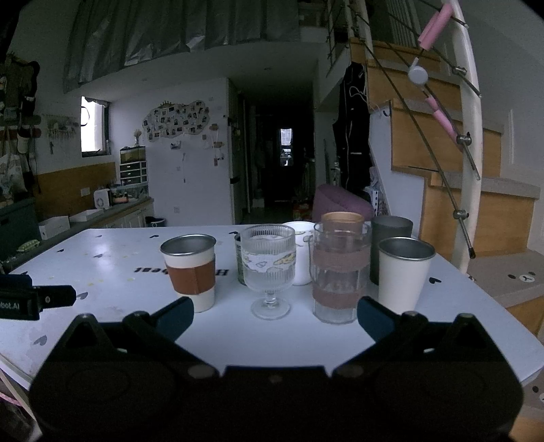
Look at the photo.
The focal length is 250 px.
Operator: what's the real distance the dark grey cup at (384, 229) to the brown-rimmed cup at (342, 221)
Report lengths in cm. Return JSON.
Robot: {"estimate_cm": 6.9}
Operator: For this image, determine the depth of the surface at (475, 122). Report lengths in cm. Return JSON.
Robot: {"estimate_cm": 36.6}
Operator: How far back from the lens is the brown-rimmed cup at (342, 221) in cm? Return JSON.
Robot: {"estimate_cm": 36.7}
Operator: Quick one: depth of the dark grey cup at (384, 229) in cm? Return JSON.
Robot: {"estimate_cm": 36.6}
